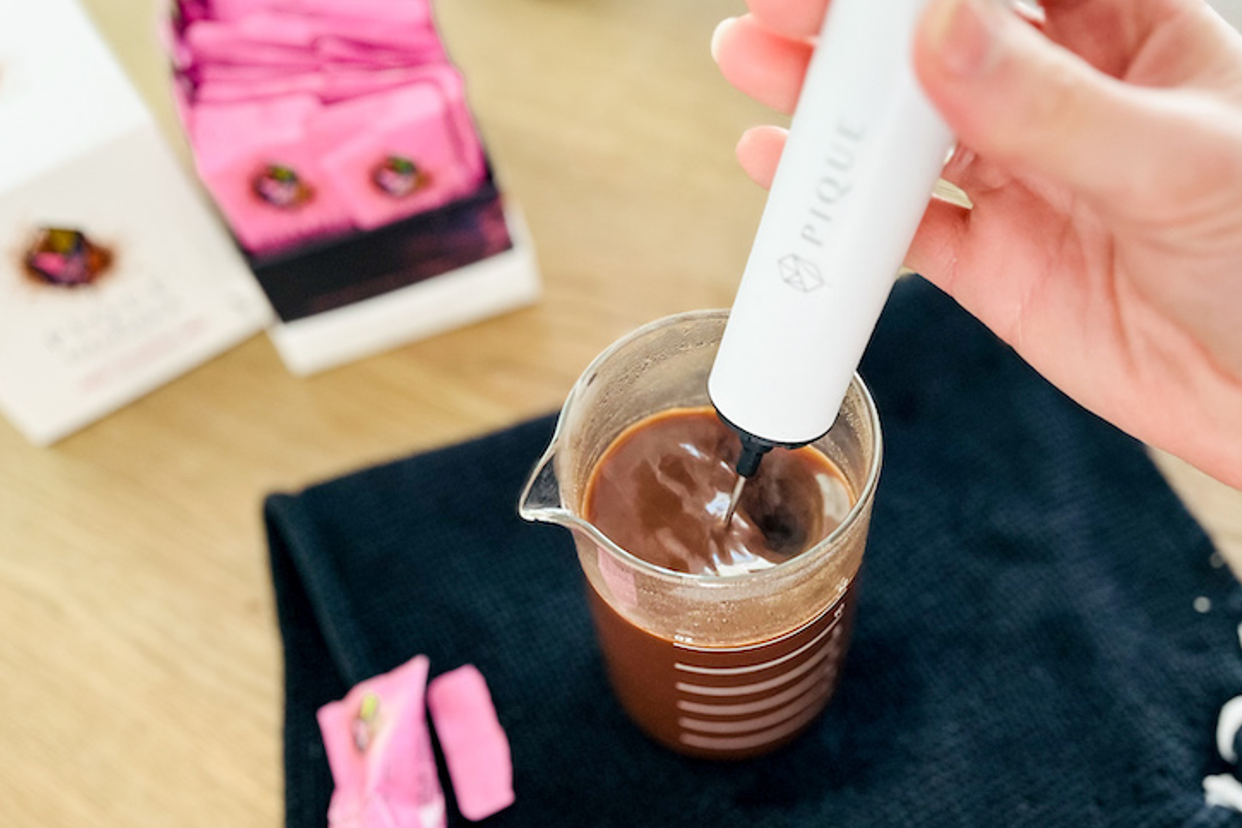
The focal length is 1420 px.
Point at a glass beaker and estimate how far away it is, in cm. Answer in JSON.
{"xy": [706, 623], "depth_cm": 35.0}
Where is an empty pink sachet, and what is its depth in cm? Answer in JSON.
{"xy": [406, 820], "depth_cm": 39.3}
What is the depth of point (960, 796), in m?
0.404
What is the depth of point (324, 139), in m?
0.425
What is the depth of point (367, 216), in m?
0.449
